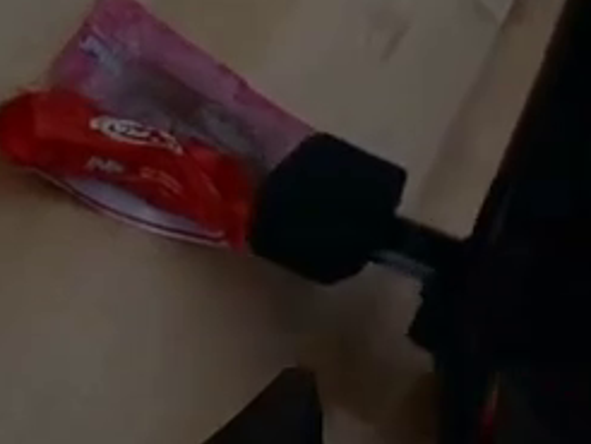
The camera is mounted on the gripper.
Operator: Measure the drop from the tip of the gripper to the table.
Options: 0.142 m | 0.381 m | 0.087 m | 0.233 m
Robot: 0.142 m
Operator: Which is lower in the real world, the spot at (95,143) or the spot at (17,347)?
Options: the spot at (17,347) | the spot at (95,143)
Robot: the spot at (17,347)
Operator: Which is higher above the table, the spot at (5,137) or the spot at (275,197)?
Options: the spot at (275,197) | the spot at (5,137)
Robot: the spot at (275,197)
